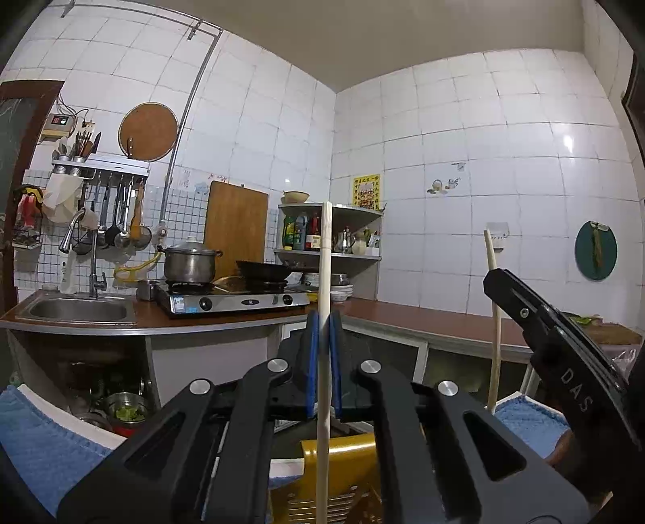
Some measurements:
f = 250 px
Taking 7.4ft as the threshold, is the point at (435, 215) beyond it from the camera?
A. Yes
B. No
B. No
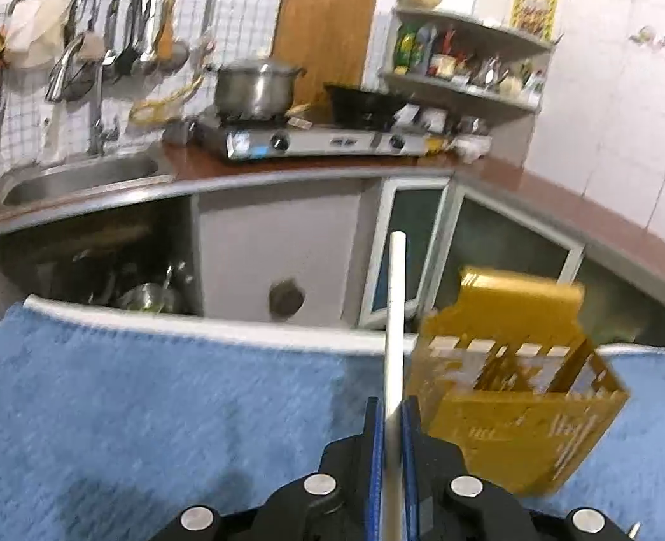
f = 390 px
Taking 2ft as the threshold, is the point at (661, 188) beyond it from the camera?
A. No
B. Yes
B. Yes
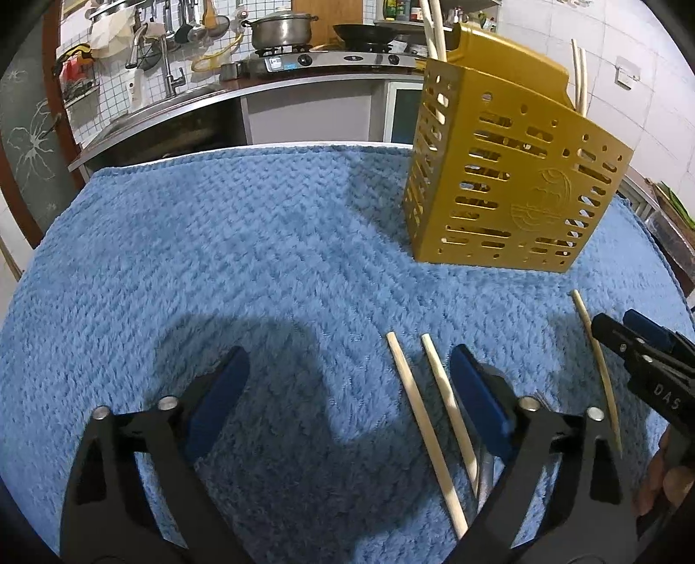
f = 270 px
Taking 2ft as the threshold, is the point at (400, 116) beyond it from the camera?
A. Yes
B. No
A. Yes
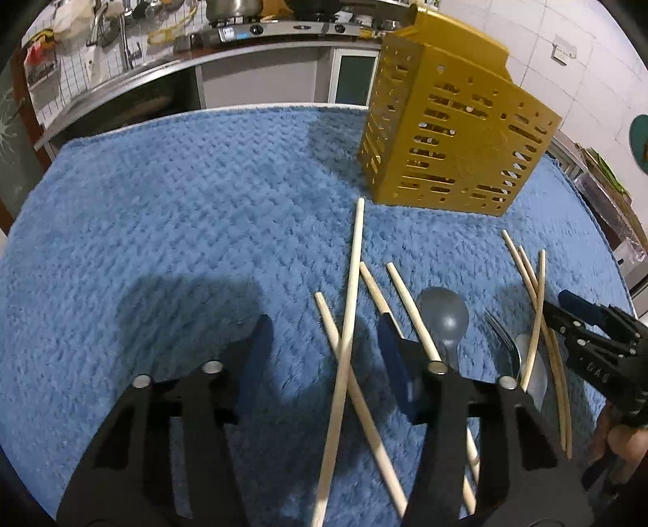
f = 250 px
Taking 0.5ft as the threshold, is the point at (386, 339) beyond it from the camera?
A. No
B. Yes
A. No
